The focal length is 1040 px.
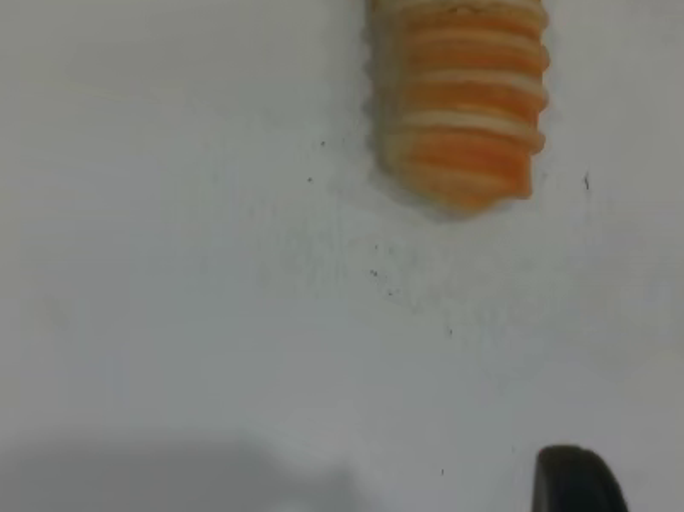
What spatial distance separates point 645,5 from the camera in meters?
0.425

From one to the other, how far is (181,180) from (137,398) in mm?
80

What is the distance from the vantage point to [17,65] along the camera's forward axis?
14.97 inches

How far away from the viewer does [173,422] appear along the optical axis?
1.188 ft

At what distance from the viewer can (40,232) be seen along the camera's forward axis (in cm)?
36.9

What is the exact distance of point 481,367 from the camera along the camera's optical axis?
1.259 ft

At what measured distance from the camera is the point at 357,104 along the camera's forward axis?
39.8cm

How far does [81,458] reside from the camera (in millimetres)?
355

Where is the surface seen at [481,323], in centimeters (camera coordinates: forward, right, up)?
(38.7, 5.2, -2.5)

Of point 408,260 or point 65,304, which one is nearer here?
point 65,304

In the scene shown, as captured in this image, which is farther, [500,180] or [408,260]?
[408,260]

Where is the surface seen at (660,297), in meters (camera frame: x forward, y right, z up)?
(0.401, 0.123, -0.016)

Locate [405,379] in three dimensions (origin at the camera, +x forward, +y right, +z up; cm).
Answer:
(37.8, 2.3, -4.5)

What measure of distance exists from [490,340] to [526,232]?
1.75 inches

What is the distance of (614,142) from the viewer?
411 millimetres

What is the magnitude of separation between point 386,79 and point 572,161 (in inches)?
3.22

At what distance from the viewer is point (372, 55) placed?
1.322ft

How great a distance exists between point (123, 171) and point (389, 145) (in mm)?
96

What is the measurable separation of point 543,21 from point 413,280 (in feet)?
0.349

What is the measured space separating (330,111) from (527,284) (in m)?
0.099
